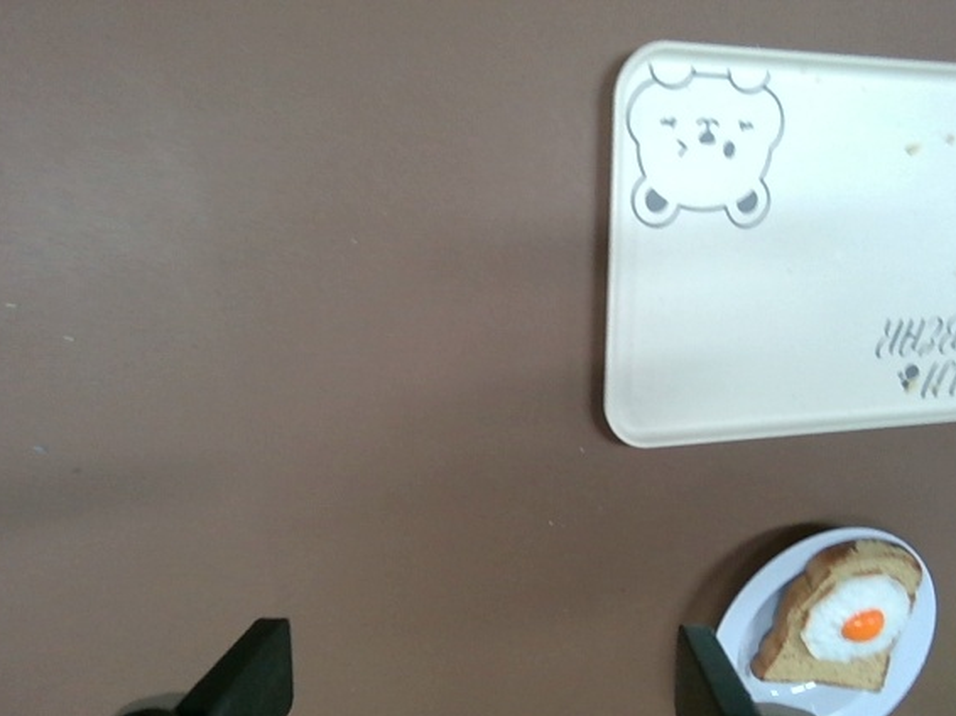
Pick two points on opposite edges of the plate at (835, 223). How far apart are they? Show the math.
Physical size ≈ 27.3 cm
Opposite edges: (830, 431), (839, 56)
Size in pixels = sqrt((839 - 830)^2 + (431 - 56)^2) = 375 px
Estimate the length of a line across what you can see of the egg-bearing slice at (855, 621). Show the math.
Physical size ≈ 8.8 cm
Opposite edges: (815, 656), (899, 585)
Size in pixels = sqrt((899 - 815)^2 + (656 - 585)^2) = 110 px
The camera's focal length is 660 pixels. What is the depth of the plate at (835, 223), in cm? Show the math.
Distance from the camera = focal length * physical size / size in pixels = 660 * 27.3 / 375 = 48.0 cm
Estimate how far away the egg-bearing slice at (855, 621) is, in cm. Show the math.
Distance from the camera = focal length * physical size / size in pixels = 660 * 8.8 / 110 = 52.8 cm
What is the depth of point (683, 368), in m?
0.479
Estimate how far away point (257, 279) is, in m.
0.396
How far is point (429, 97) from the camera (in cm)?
39.3
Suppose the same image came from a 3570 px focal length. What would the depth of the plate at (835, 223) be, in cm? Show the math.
Distance from the camera = focal length * physical size / size in pixels = 3570 * 27.3 / 375 = 259.9 cm
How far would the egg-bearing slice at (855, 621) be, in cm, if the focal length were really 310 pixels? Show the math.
Distance from the camera = focal length * physical size / size in pixels = 310 * 8.8 / 110 = 24.8 cm
